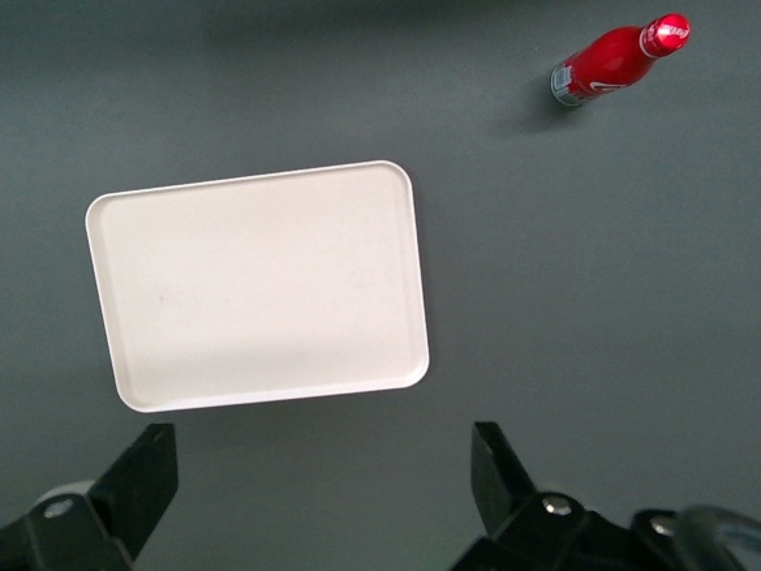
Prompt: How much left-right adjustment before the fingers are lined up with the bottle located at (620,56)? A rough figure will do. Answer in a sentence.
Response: Centering the tool tip on the bottle located at (620,56) calls for a sideways translation of 236 mm to the right.

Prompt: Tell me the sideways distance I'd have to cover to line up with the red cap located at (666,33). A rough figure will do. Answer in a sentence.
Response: The lateral offset of the red cap located at (666,33) from the gripper fingertips is 247 mm to the right.

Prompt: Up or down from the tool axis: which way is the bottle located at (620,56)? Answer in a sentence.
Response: For pointing at the bottle located at (620,56), the required vertical shift in the gripper's own frame is up.

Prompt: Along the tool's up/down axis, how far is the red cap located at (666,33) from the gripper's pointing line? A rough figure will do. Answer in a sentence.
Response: Measured in the wrist cam image, the red cap located at (666,33)'s vertical distance from the end effector's aim line is 193 mm up.

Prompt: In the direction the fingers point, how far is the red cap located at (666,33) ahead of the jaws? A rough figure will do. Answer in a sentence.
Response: Counting only the direction the gripper points, the red cap located at (666,33) is ahead of the jaw tips by 248 mm.

